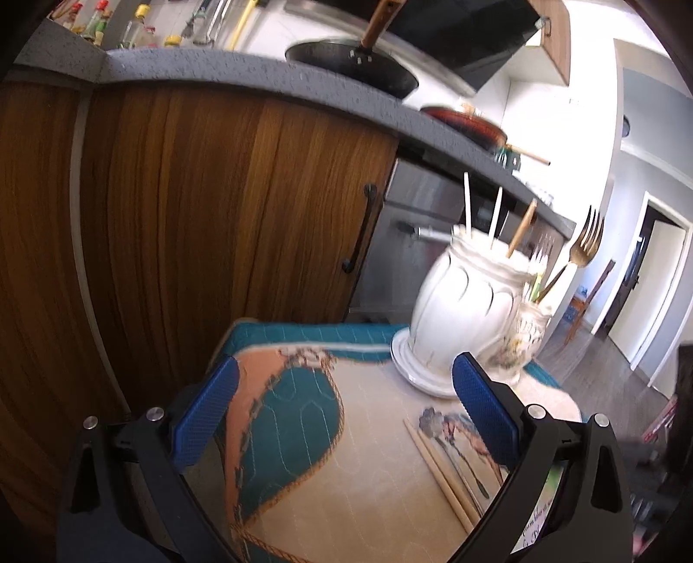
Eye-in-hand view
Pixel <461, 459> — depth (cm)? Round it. Around 18 centimeters.
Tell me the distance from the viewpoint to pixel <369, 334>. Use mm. Around 302 millimeters.
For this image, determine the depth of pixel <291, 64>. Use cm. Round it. Around 23 centimeters.
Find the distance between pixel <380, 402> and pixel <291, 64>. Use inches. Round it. Around 15 inches.
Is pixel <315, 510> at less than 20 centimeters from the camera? Yes.
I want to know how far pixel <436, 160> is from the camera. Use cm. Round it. Around 56 centimeters.
